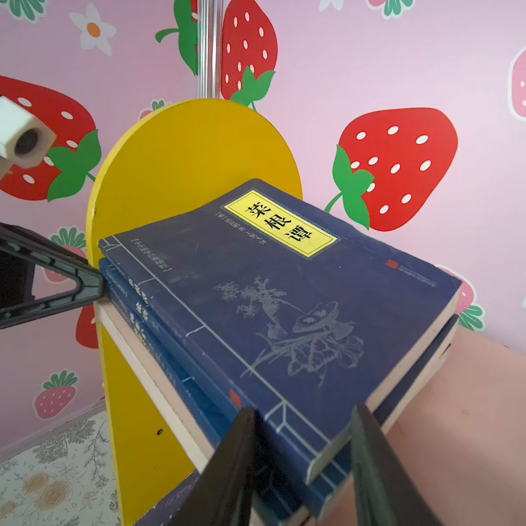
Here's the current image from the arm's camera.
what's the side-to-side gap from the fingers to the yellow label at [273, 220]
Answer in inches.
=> 0.7 left
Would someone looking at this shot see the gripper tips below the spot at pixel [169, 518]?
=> no
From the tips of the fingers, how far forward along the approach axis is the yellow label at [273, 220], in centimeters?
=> 13.4
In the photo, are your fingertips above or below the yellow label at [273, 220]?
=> below
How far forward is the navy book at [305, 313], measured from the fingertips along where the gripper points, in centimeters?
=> 4.9
